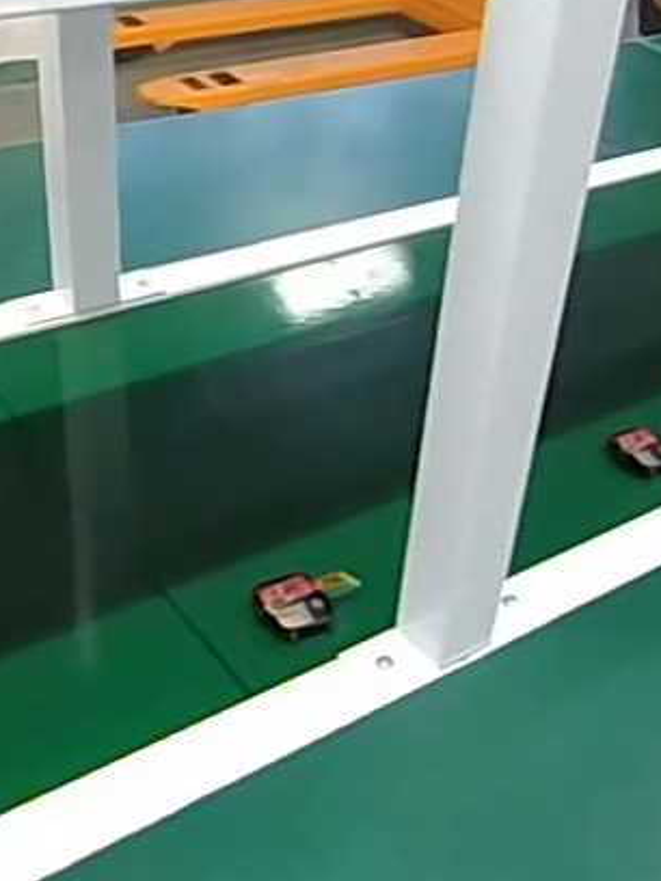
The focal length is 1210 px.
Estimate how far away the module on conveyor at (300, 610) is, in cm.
69.6
